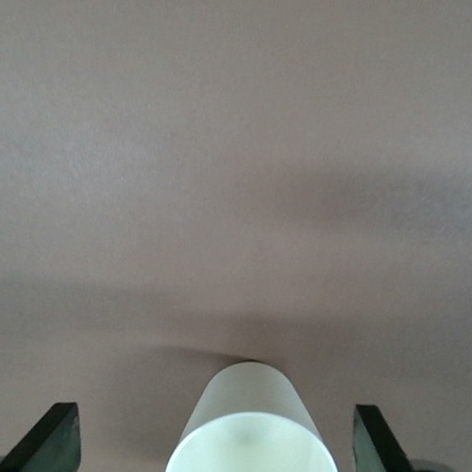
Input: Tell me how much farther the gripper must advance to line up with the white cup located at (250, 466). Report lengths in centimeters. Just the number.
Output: 9.9
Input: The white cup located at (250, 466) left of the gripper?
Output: no
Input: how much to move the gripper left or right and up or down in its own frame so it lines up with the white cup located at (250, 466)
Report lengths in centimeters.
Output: right: 1.3 and down: 7.0
